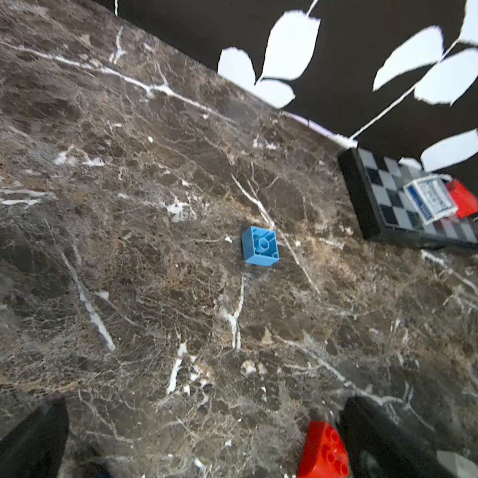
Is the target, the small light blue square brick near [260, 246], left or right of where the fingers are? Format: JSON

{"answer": "right"}

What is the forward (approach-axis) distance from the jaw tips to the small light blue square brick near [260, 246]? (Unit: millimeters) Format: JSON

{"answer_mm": 207}

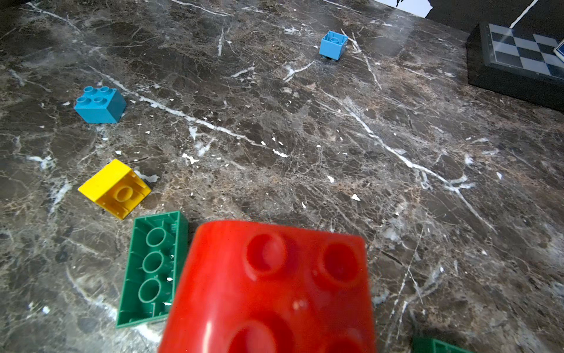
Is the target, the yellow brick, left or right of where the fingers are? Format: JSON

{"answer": "left"}

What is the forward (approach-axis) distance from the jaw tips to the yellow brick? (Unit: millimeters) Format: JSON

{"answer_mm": 70}

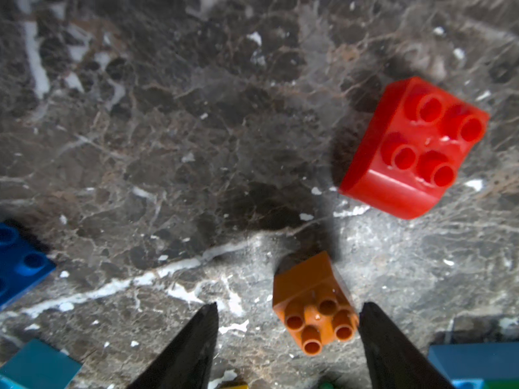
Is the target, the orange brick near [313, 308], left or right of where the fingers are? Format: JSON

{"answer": "right"}

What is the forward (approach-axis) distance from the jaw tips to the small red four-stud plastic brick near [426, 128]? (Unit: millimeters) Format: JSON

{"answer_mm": 15}

